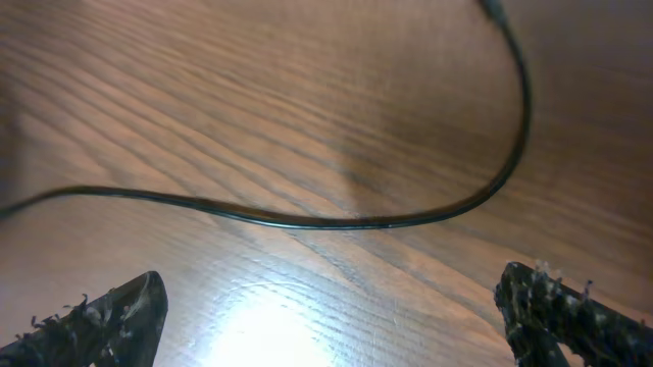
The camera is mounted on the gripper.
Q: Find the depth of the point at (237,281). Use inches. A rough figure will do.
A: About 8 in
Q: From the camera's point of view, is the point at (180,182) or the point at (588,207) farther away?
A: The point at (180,182)
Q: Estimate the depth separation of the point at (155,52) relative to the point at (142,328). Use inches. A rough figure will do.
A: About 6 in
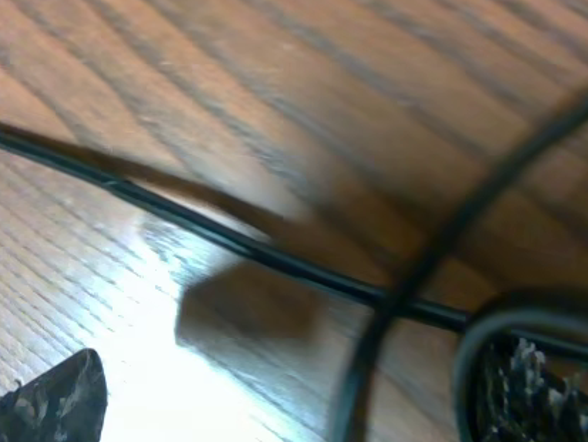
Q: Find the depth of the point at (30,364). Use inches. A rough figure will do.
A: About 5 in
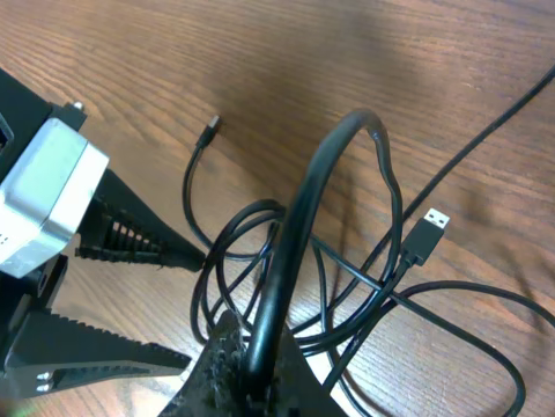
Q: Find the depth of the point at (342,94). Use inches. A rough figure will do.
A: About 12 in
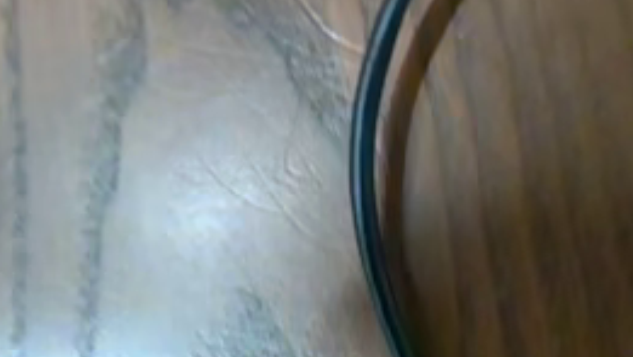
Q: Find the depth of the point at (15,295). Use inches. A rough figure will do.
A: About 7 in
